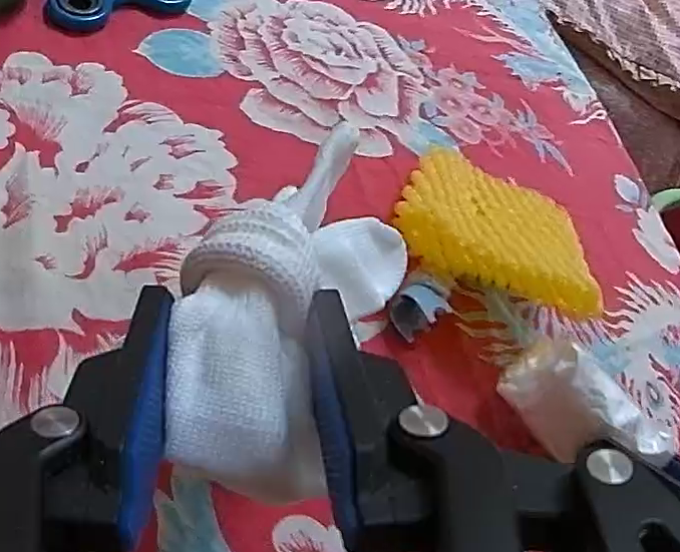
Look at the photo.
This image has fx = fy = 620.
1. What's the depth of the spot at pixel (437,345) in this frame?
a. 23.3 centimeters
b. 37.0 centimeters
a. 23.3 centimeters
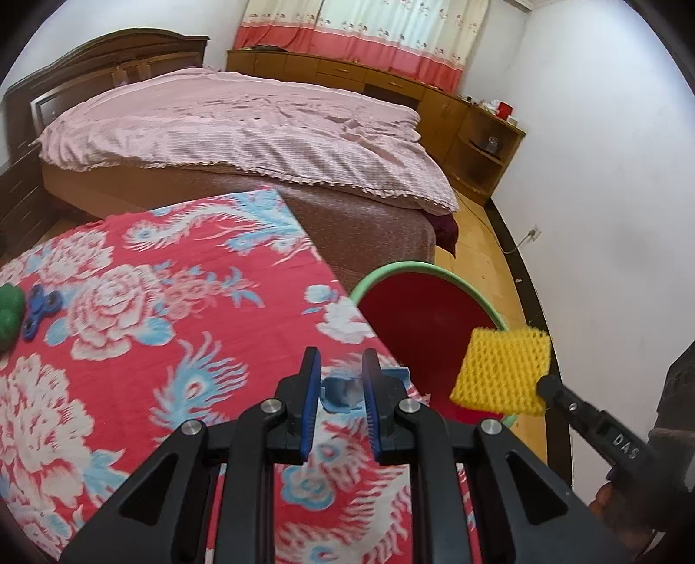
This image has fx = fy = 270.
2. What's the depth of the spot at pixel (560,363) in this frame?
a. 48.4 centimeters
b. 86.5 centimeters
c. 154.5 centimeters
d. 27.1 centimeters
b. 86.5 centimeters
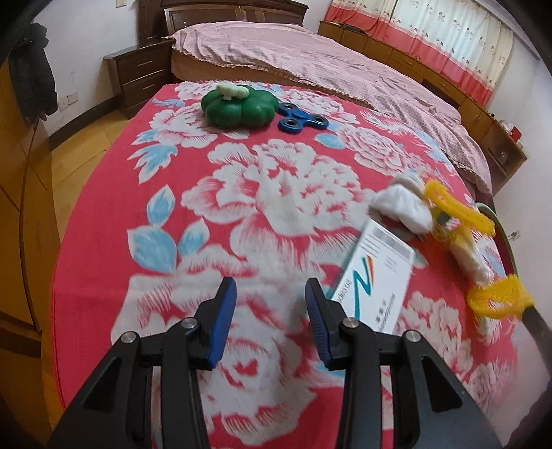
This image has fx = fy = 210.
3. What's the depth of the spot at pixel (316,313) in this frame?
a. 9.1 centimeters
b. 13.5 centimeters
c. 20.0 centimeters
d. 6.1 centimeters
a. 9.1 centimeters
